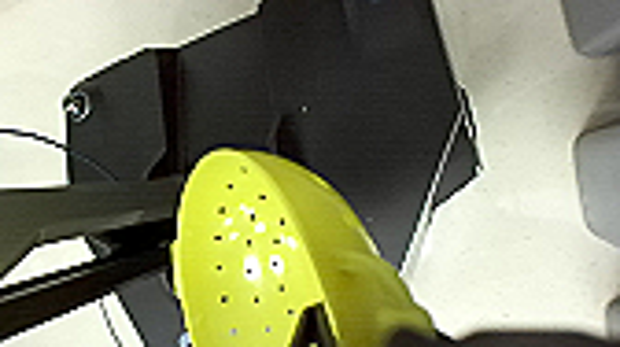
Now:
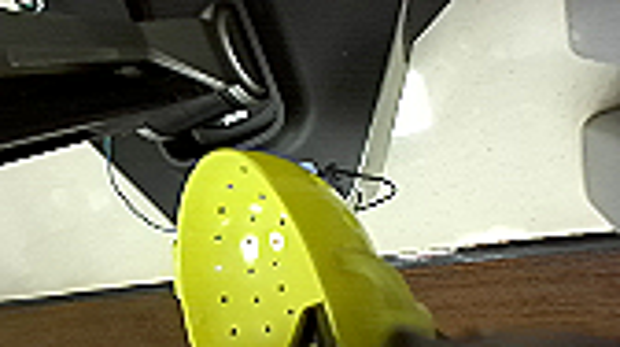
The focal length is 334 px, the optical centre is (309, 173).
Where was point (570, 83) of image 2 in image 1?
[586, 259]
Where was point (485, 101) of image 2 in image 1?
[499, 263]
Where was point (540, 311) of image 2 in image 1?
out of view
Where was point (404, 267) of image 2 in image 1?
out of view
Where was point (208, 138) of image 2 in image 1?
hidden
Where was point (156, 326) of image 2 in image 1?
out of view
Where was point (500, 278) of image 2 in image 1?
out of view
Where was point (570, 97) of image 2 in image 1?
[587, 274]
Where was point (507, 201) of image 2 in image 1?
out of view
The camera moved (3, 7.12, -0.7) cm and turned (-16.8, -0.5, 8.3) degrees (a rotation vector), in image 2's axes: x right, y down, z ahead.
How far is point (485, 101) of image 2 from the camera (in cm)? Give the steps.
Match in image 1: (499, 263)
Lens distortion: small
Corrected for the turn = (499, 263) rotated by (16.8, 0.5, -8.3) degrees = (502, 136)
Parallax in y = 136 - 101 = 35 px
Pixels from centre = 136 - 173 = -37 px
Depth = (focal length * move down - pixels from centre * move ahead) / parallax = (334 * 7.12 - (-37) * (-0.7)) / 35 = (2378.08 - 25.9) / 35 = 2352.18 / 35 = 67.2 cm
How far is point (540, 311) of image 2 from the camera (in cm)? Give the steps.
Match in image 1: out of view, so can't triangulate
Estimated depth ≈ 75.6 cm
